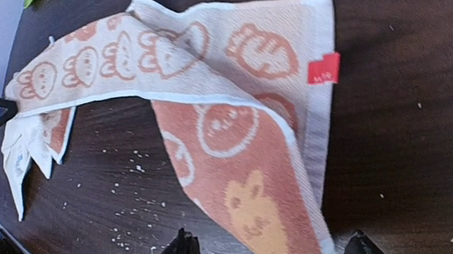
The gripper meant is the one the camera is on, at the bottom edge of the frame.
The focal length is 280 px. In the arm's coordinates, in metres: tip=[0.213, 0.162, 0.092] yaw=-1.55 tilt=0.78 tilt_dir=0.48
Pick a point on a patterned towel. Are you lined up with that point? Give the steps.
Patterned towel: at (221, 68)
Where the gripper would land, going straight down: (305, 225)
Error right in the picture ≈ -0.072 m
Error up in the picture ≈ 0.106 m
Picture right, in the arm's axes = (cos(yaw), sin(yaw)) = (cos(-1.55), sin(-1.55)) = (0.021, -1.000)
Picture up, in the arm's axes = (-sin(yaw), cos(yaw)) = (1.000, 0.021)
Move = error right × picture right + error up × picture up = -0.072 × (0.021, -1.000) + 0.106 × (1.000, 0.021) = (0.104, 0.074) m
New position = tip + move = (0.213, 0.162) + (0.104, 0.074) = (0.317, 0.236) m
Distance to move = √(0.104² + 0.074²) = 0.128 m
Lined up (within 0.02 m)? 0.128 ≥ 0.02, so no
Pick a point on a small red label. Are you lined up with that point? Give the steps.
Small red label: at (323, 71)
Where the gripper would land, going straight down: (305, 225)
Error right in the picture ≈ 0.007 m
Error up in the picture ≈ 0.090 m
Picture right, in the arm's axes = (cos(yaw), sin(yaw)) = (cos(-1.55), sin(-1.55)) = (0.021, -1.000)
Picture up, in the arm's axes = (-sin(yaw), cos(yaw)) = (1.000, 0.021)
Move = error right × picture right + error up × picture up = 0.007 × (0.021, -1.000) + 0.090 × (1.000, 0.021) = (0.090, -0.005) m
New position = tip + move = (0.213, 0.162) + (0.090, -0.005) = (0.303, 0.157) m
Distance to move = √(0.090² + (-0.005)²) = 0.090 m
Lined up (within 0.02 m)? 0.090 ≥ 0.02, so no
